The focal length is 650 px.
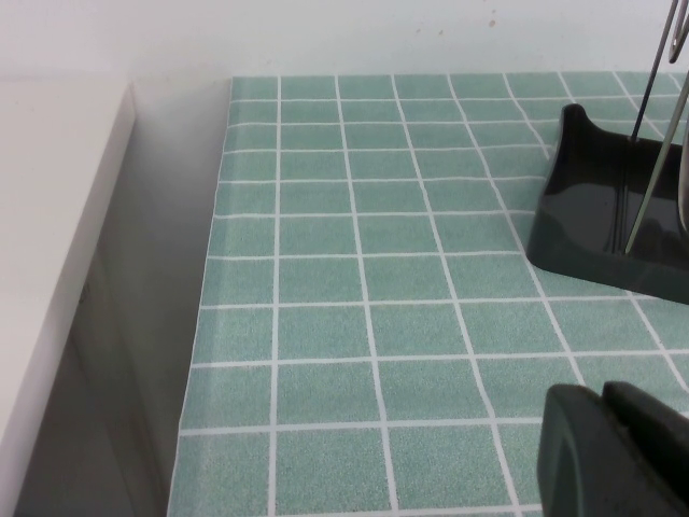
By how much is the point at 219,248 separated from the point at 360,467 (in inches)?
6.15

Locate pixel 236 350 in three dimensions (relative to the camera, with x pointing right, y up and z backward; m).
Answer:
(-0.049, -0.040, -0.309)

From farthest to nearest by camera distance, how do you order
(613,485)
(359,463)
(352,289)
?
(352,289)
(359,463)
(613,485)

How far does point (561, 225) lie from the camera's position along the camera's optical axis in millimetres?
340

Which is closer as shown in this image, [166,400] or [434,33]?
[434,33]

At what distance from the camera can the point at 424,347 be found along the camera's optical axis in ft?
1.032

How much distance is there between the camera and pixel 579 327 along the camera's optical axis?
1.078ft

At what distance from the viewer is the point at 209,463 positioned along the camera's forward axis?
26.3 cm

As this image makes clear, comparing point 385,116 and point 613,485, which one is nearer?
point 613,485

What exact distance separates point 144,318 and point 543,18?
0.476 meters

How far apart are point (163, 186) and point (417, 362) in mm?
360

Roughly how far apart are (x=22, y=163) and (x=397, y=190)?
0.808ft

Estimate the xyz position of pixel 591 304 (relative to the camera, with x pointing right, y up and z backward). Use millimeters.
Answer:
(132, -19, -342)

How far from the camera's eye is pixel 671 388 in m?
0.302

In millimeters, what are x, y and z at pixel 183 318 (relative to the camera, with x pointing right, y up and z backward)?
(-167, -55, -696)

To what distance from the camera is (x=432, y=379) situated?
0.300 m

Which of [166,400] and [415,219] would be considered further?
[166,400]

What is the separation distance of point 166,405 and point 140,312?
6.04 inches

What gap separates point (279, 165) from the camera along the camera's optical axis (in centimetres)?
43.3

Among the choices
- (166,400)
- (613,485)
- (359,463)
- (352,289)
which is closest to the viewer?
(613,485)

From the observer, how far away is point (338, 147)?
45.3cm

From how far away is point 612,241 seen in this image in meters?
0.397

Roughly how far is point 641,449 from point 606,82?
52.2cm
